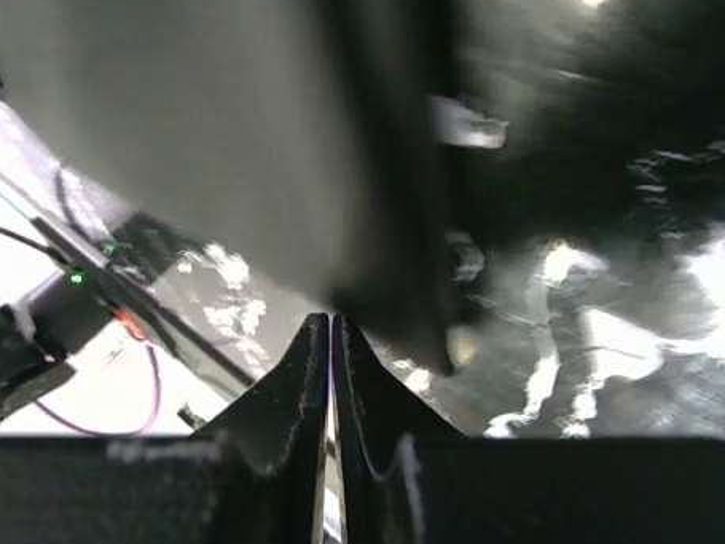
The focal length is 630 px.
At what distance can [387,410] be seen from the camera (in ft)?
0.29

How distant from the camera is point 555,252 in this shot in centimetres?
10.1

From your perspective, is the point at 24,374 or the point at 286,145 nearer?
the point at 286,145

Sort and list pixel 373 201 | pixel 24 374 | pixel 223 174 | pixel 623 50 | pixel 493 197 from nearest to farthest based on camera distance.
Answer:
pixel 623 50
pixel 493 197
pixel 373 201
pixel 223 174
pixel 24 374

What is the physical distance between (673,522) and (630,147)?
54 mm

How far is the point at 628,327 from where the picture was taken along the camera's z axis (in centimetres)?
10.2

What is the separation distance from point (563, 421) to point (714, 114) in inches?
3.66

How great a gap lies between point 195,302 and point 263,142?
21.8 centimetres

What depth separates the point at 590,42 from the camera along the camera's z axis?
0.226ft

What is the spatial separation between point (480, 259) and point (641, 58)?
55mm

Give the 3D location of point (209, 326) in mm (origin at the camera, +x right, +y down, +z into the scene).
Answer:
(-89, 31, 360)

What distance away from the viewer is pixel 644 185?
0.259ft

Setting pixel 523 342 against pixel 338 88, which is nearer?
pixel 338 88

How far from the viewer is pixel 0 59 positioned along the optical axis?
232 millimetres

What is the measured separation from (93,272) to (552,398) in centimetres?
48.7

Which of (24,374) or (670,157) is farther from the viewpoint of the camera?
(24,374)

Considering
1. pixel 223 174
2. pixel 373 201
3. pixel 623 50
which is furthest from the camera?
pixel 223 174

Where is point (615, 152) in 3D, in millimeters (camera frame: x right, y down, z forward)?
(31, -15, 78)

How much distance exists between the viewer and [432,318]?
0.14m

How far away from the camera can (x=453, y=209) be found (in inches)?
4.37

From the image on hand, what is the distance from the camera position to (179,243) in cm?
27.3

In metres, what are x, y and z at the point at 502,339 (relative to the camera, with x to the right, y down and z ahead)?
(0.029, 0.014, 0.134)

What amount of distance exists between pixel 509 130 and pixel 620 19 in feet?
0.08
